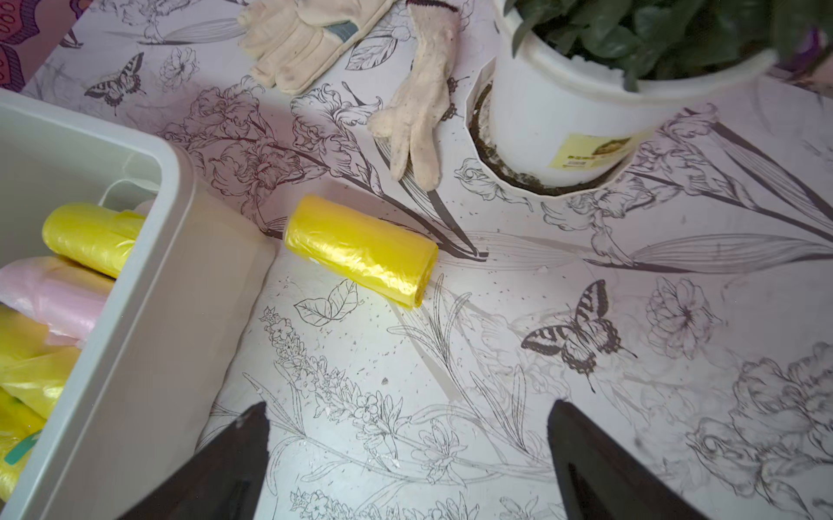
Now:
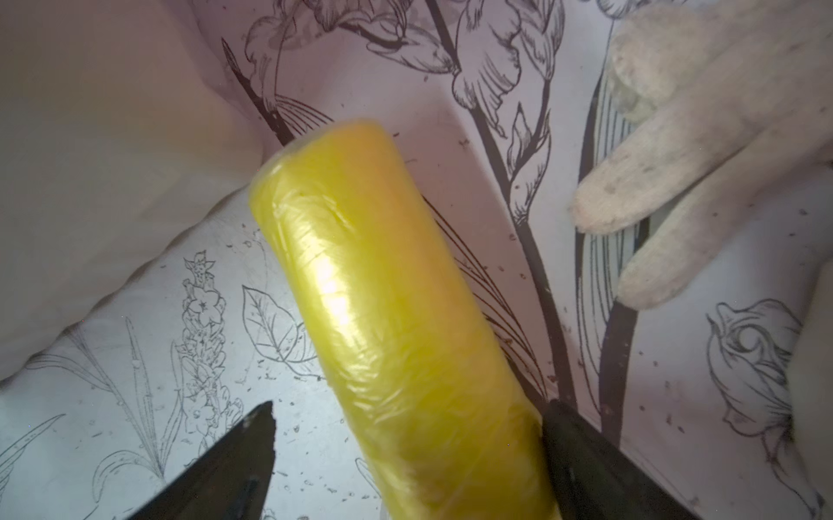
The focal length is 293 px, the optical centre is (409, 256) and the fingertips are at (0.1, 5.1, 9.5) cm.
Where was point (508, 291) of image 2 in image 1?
[394, 218]
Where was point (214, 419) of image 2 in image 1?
[315, 377]
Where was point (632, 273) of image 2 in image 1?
[418, 179]
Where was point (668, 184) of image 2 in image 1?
[405, 151]
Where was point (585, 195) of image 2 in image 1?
[393, 172]
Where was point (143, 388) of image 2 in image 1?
[269, 398]
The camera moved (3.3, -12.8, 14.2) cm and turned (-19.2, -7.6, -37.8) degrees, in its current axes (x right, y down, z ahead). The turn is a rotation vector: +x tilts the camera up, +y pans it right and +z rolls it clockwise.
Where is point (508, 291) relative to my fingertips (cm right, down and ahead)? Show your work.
In image 1: (394, 218)
Lens distortion: small
Corrected for the turn = (394, 218) rotated by (19.2, 7.6, 37.8) degrees = (494, 128)
Parallax in y = 128 - 291 = -163 px
Pixels from centre = 128 - 256 = -128 px
Depth = (focal length * move down - pixels from centre * move ahead) / parallax = (293 * (-12.8) - (-128) * 14.2) / (-163) = (-3750.4 - (-1817.6)) / (-163) = -1932.8 / (-163) = 11.9 cm
Right of the camera = (x - centre x) * depth / focal length = (508 - 409) * 11.9 / 293 = 4.0 cm
Down from the camera = (y - centre y) * depth / focal length = (291 - 256) * 11.9 / 293 = 1.4 cm
Offset = (right, down, depth) - fingertips = (4.0, 1.4, 11.9) - (0.1, 5.1, 9.5) = (3.9, -3.7, 2.4) cm
Between the fingers? no
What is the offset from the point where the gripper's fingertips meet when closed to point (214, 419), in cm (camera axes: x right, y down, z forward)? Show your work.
In image 1: (315, 377)
Lens distortion: small
Corrected for the turn = (315, 377) rotated by (19.2, 7.6, 37.8) degrees = (338, 214)
Parallax in y = 214 - 419 = -205 px
Pixels from centre = 214 - 256 = -42 px
Depth = (focal length * move down - pixels from centre * move ahead) / parallax = (293 * (-12.8) - (-42) * 14.2) / (-205) = (-3750.4 - (-596.4)) / (-205) = -3154 / (-205) = 15.4 cm
Right of the camera ~ -10.3 cm
Down from the camera ~ 8.0 cm
Offset = (right, down, depth) - fingertips = (-10.3, 8.0, 15.4) - (0.1, 5.1, 9.5) = (-10.4, 2.9, 5.9) cm
Between the fingers? no
